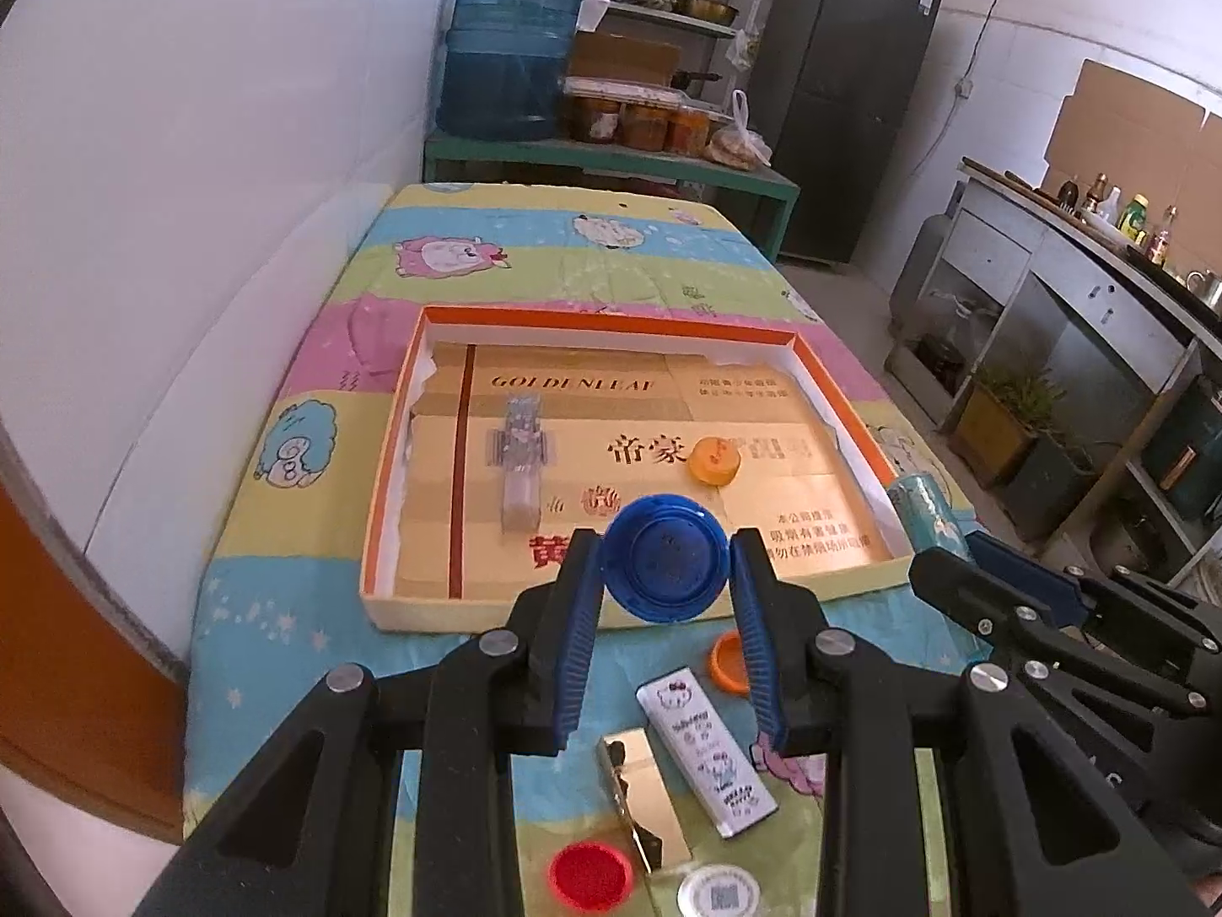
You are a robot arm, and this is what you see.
Q: If the lens is focused on the blue cap seen at (667, 555), should I tell the photographer to turn the focus farther or nearer to sharpen the orange cap seen at (713, 459)?
A: Farther.
Q: If the photo were rotated a quarter turn counterclockwise, would the tray seen at (383, 496) end up nearer the bottom or top?
A: Bottom.
Q: In the OpenGL convention, where the camera looks down the negative z axis, which object has a z value nearer to zero, the blue cap seen at (667, 555) or the orange cap seen at (713, 459)?
A: The blue cap.
